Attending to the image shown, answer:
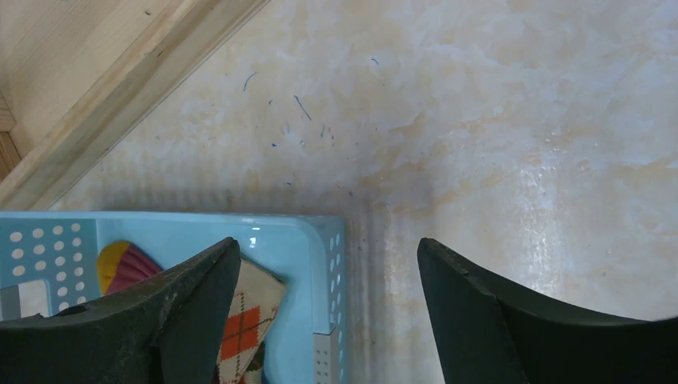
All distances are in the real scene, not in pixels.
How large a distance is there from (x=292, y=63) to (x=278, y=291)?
0.610ft

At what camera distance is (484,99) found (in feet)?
0.773

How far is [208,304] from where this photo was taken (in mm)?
110

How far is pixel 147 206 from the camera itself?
1.094 feet

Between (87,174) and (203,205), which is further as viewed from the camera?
(87,174)

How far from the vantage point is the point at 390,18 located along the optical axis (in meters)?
0.250

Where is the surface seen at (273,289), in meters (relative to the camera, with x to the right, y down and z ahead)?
(-0.055, 0.079, 0.287)

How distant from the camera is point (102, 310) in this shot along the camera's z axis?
71 mm

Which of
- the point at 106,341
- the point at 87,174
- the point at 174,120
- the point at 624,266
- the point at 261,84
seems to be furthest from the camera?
the point at 87,174

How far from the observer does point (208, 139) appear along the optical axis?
1.005ft

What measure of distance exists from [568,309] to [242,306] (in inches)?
10.22

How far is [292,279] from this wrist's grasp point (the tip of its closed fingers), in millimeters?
153

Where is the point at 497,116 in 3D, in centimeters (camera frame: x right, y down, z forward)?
(10.8, -5.3, 23.4)

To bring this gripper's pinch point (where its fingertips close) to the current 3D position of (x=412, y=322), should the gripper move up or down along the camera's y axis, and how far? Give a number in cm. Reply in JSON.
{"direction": "down", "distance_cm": 7.7}

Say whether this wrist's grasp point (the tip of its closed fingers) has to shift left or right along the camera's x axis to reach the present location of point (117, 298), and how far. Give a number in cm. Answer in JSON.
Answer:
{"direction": "left", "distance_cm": 4.9}

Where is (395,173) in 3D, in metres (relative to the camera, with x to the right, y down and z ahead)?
(0.042, -0.016, 0.258)

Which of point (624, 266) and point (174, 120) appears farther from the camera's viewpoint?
point (174, 120)

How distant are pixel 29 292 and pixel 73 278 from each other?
0.150 m

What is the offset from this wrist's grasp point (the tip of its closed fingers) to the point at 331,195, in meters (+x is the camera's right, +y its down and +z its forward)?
(-0.002, -0.020, 0.126)

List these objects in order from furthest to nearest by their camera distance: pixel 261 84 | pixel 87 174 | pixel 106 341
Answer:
pixel 87 174 → pixel 261 84 → pixel 106 341

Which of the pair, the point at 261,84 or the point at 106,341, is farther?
the point at 261,84

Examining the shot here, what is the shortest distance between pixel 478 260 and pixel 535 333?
0.192 metres

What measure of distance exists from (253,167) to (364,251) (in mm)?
117

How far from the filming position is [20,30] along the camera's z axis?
36.0 cm

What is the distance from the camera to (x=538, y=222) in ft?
0.757

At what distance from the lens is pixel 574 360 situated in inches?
2.16
